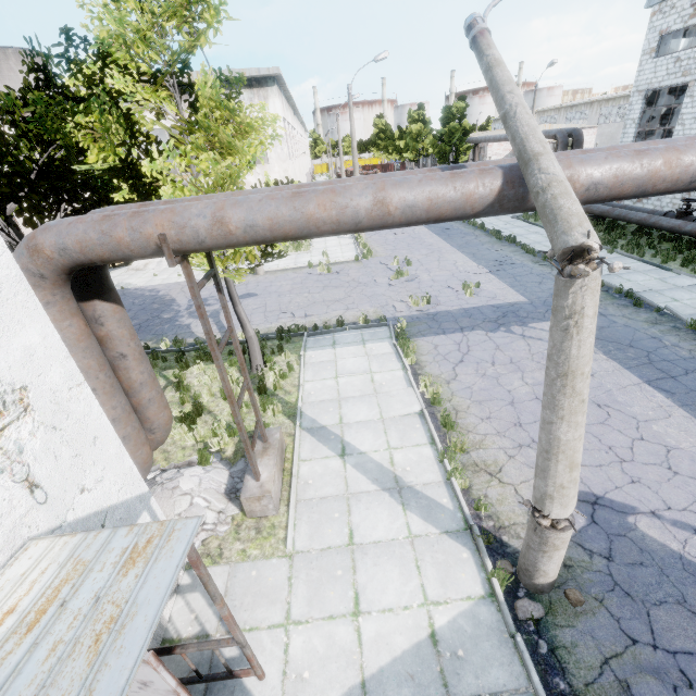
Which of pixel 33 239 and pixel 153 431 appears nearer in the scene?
pixel 33 239

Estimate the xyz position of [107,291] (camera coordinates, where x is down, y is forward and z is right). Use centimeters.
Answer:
(-87, 542, -375)

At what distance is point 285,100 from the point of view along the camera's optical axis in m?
27.0

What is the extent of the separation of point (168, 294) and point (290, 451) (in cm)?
1463

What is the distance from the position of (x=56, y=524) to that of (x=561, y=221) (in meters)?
5.86

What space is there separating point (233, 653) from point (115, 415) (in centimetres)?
374

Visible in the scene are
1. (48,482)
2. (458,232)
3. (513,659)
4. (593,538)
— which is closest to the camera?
(48,482)

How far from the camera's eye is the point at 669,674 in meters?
4.11

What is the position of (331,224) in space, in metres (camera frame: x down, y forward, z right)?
(-1.46, 4.12, -0.20)

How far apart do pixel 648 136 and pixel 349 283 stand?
23651 millimetres

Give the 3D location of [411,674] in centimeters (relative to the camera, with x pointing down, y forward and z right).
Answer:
(409, 435, 80)

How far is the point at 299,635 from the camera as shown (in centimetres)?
482

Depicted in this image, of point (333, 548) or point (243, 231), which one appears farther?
point (333, 548)

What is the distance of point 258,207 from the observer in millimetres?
4004

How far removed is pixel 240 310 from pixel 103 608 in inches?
323

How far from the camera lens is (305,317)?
14.2 meters

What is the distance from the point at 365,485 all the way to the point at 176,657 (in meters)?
3.73

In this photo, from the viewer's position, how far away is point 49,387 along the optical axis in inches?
143

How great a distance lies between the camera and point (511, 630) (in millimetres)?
4516

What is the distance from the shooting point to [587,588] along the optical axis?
4.95 metres

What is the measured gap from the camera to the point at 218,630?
196 inches

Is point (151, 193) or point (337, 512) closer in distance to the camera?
point (337, 512)

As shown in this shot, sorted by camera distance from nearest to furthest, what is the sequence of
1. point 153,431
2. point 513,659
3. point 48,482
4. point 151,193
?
point 48,482 < point 513,659 < point 153,431 < point 151,193
